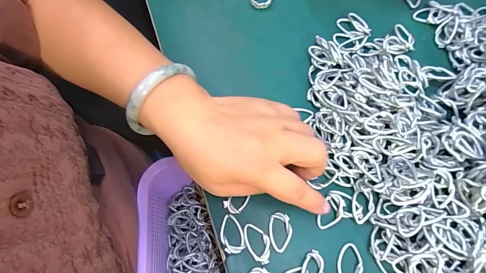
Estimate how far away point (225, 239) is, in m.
0.246
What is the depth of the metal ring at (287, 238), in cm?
24.8
